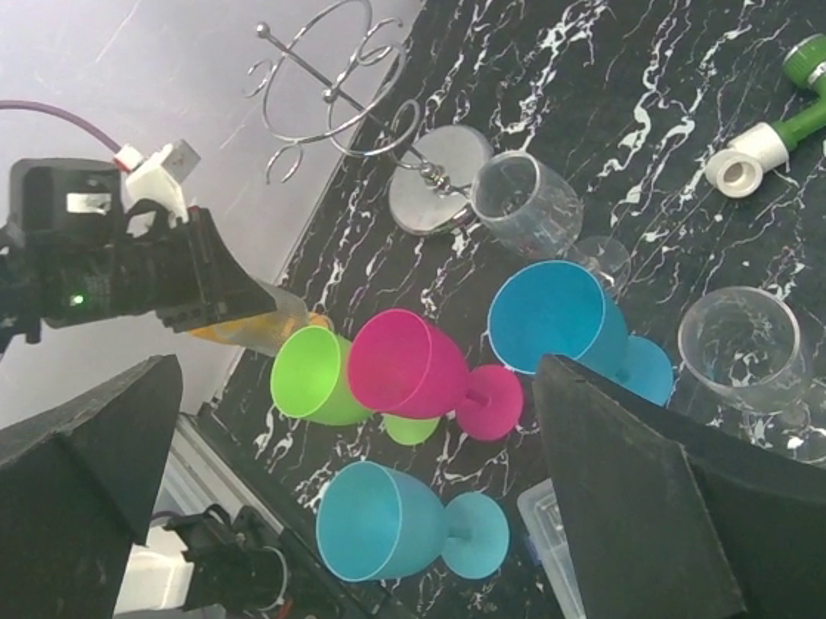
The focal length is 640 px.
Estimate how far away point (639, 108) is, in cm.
63.3
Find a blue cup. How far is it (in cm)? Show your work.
Pixel: (417, 525)
Edges: (413, 477), (413, 573)
Span in the image = 573 - 477 = 96 px
Physical span ≈ 6.8 cm
Depth = focal length × physical span / span in the image = 640 × 6.8 / 96 = 45.3 cm
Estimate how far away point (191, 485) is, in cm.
87.1
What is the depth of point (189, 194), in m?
0.848
